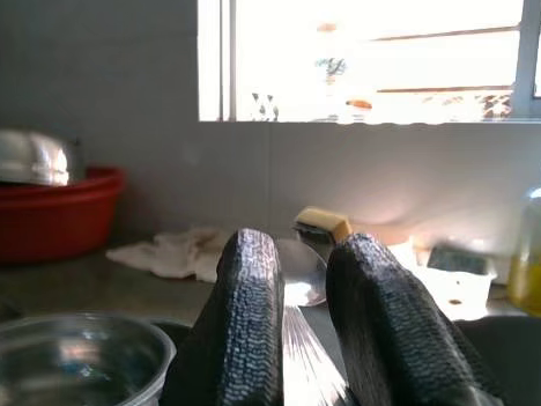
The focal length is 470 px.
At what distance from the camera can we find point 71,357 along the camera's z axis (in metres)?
0.31

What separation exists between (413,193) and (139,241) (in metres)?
0.43

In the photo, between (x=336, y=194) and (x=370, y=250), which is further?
(x=336, y=194)

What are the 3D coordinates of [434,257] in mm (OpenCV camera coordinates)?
(192, 63, 553)

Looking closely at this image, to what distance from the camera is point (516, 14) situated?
619 mm

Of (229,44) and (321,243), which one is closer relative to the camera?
(321,243)

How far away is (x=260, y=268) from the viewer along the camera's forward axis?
7.8cm

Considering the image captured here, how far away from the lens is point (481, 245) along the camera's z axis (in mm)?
548

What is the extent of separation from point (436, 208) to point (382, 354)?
53.9 cm

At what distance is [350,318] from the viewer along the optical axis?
8.0 centimetres

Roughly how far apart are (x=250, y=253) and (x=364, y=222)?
54.8 centimetres

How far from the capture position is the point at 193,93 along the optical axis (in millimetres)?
762

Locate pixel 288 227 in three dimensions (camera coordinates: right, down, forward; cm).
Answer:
(2.7, 3.4, 67.7)

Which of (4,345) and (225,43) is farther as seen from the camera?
(225,43)

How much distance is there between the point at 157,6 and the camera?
778mm

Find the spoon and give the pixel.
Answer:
[302, 273]

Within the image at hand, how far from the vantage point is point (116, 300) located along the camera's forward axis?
494mm
